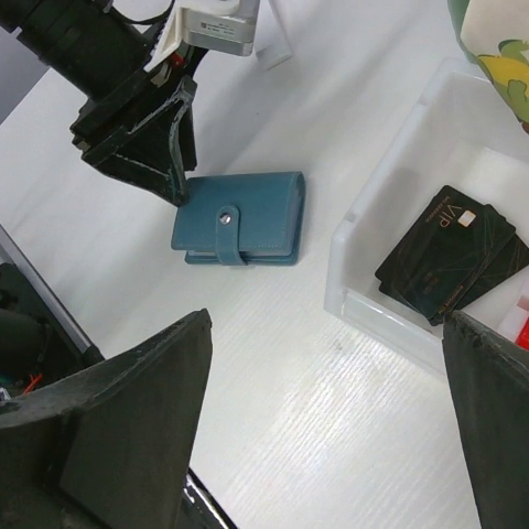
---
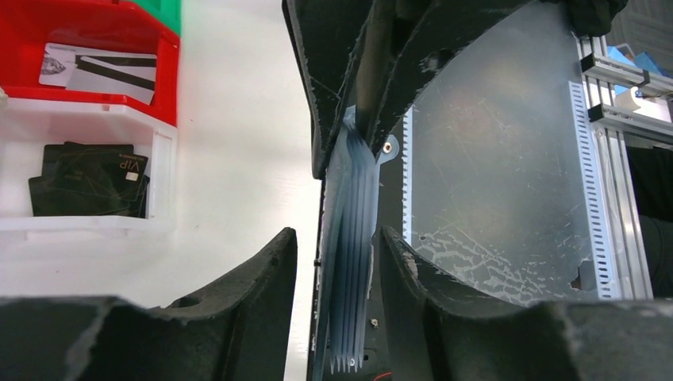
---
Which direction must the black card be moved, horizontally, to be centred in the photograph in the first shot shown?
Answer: Left
